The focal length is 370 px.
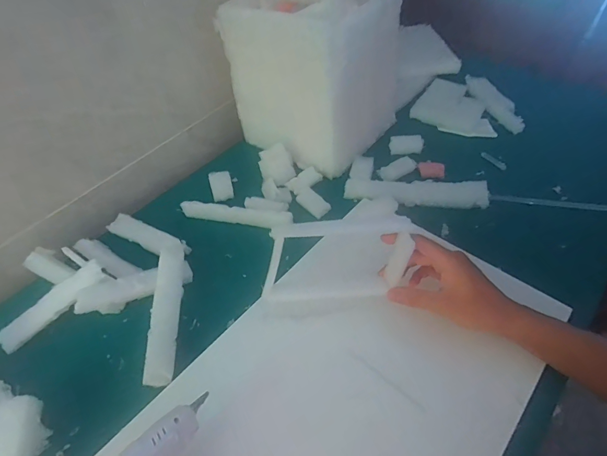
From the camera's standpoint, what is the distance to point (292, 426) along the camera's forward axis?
383mm

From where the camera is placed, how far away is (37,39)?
1.498 ft

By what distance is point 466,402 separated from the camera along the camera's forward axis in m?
0.381

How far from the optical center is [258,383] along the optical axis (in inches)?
16.11

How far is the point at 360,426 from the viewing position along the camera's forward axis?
0.382 m

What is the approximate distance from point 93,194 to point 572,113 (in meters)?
1.118

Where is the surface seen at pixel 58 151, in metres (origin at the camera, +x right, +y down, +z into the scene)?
(-0.346, -0.107, 0.528)

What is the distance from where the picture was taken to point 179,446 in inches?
12.64

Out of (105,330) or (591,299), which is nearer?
(105,330)

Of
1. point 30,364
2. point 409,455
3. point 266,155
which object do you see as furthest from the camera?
point 266,155

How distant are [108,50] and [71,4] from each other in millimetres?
67

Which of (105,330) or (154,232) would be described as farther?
(154,232)

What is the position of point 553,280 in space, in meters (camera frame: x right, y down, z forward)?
(0.366, 0.076, 0.545)

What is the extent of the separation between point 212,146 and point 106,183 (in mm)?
209

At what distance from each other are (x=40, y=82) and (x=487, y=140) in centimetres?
69.5

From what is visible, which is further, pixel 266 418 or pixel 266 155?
pixel 266 155

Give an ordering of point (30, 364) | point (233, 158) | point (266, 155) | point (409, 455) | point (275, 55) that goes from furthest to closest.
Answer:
point (233, 158) > point (266, 155) > point (275, 55) > point (30, 364) > point (409, 455)

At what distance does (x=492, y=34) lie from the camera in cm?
106.5

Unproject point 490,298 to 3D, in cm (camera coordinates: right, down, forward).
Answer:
(19.5, 7.4, 38.9)

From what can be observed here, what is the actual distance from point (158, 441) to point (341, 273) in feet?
0.840

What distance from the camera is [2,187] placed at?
498 millimetres

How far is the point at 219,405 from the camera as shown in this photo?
39.5cm

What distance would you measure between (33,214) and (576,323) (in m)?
0.808
